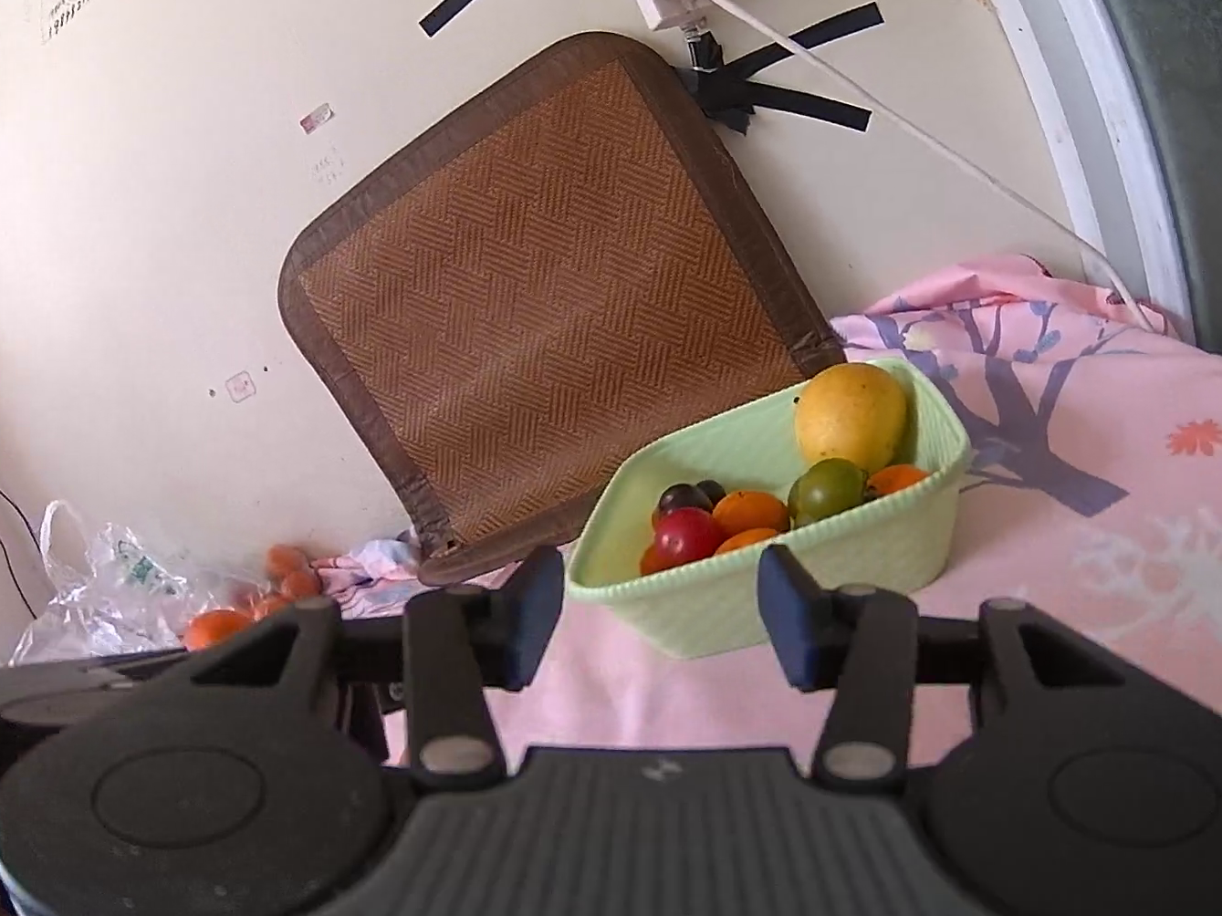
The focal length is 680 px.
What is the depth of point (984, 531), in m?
0.26
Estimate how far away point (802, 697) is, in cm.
22.7
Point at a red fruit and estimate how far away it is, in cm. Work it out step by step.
Location: (684, 536)
Edge pixels: (657, 550), (715, 521)
Size in the image = √((715 − 657)² + (550 − 521)²) = 65 px
Real size ≈ 2.8 cm
Depth = focal length × real size / size in the image = 680 × 2.8 / 65 = 29.3 cm
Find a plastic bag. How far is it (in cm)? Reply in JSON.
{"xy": [132, 602], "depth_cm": 51.8}
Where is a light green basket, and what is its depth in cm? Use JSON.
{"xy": [695, 610], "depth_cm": 25.6}
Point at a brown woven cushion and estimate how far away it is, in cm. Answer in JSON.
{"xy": [563, 276], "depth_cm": 51.4}
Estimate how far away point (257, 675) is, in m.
0.07
